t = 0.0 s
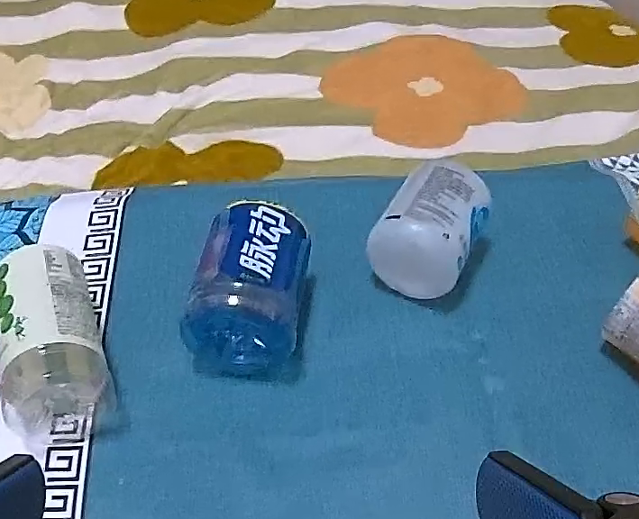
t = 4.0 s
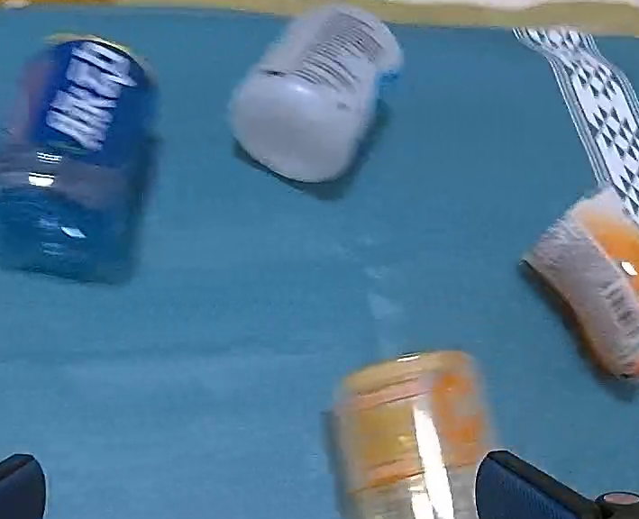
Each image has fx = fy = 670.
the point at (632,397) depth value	316 millimetres
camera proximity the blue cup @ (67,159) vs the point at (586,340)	The blue cup @ (67,159)
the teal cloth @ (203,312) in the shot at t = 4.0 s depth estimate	281 millimetres
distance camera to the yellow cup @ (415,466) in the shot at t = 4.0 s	213 millimetres
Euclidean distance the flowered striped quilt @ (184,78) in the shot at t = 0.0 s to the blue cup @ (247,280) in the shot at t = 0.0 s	731 millimetres
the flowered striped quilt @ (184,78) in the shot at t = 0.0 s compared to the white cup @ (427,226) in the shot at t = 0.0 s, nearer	The white cup
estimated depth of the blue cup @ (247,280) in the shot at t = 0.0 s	353 millimetres
